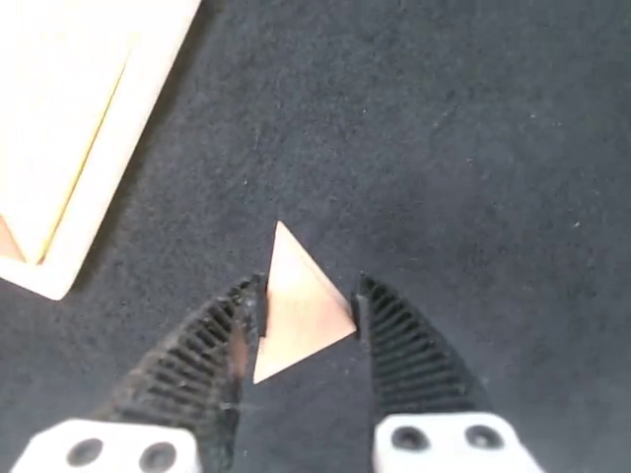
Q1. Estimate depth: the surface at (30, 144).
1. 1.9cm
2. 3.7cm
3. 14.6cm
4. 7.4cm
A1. 3. 14.6cm

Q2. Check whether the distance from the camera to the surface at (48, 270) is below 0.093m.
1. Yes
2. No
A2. 2. No

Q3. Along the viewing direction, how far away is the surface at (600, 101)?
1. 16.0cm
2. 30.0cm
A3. 1. 16.0cm

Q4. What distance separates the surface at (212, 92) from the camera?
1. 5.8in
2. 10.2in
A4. 1. 5.8in

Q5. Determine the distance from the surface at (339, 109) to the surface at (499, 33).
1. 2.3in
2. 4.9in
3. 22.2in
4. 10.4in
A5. 1. 2.3in

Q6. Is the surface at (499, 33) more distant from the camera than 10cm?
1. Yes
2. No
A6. 1. Yes

